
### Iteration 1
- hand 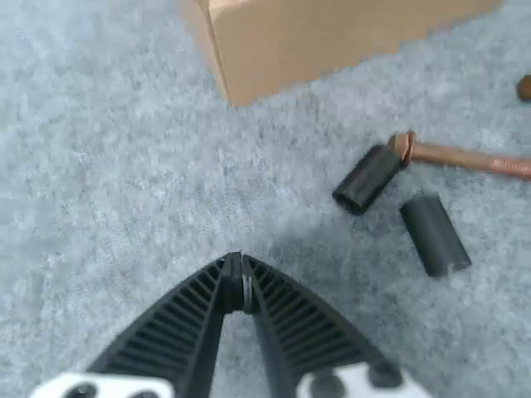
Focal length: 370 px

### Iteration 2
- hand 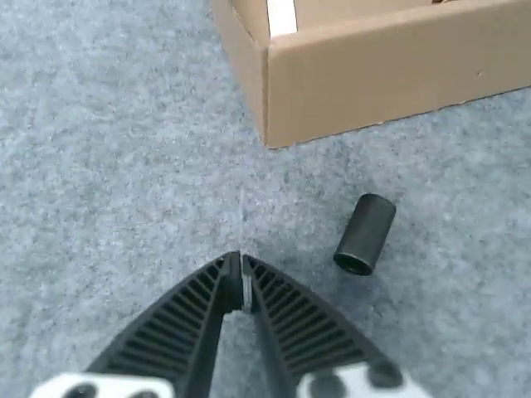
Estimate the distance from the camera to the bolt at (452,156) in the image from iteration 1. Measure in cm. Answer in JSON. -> {"value_cm": 18.2}
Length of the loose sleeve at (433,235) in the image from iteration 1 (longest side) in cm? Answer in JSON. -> {"value_cm": 3.5}
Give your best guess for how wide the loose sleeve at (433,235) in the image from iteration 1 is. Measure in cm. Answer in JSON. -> {"value_cm": 1.7}
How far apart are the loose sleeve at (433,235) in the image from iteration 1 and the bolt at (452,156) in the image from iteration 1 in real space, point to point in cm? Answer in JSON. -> {"value_cm": 4.6}
